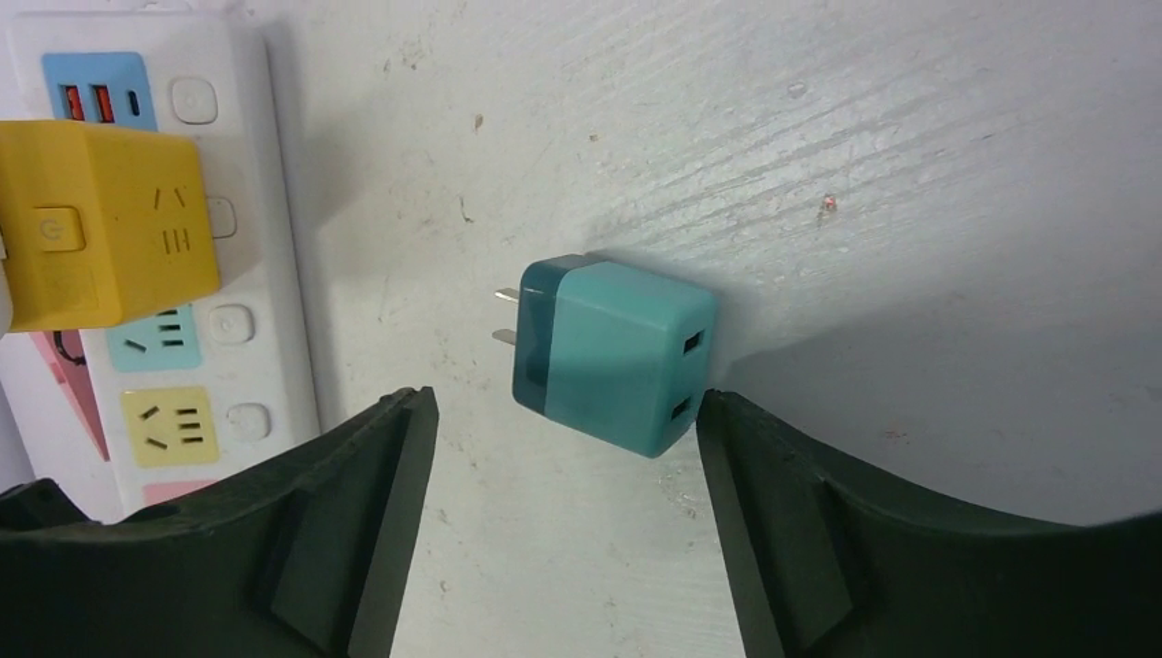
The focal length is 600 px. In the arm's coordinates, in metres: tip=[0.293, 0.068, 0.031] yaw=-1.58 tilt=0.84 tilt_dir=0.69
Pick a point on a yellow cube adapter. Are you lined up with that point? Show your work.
Yellow cube adapter: pixel (110, 261)
Going straight down, the gripper lands at: (569, 398)
Offset right in the picture ≈ -0.127 m
Offset up in the picture ≈ 0.030 m
Picture right, in the arm's axes = (cos(yaw), sin(yaw)) = (cos(-1.58), sin(-1.58)) = (-0.009, -1.000)
Picture up, in the arm's axes = (-sin(yaw), cos(yaw)) = (1.000, -0.009)
Move = offset right × picture right + offset up × picture up = -0.127 × (-0.009, -1.000) + 0.030 × (1.000, -0.009) = (0.031, 0.127) m
Target = tip + move = (0.293, 0.068) + (0.031, 0.127) = (0.324, 0.195) m
Length of the move = √(0.031² + 0.127²) = 0.131 m
Lined up (within 0.02 m)? 0.131 ≥ 0.02, so no
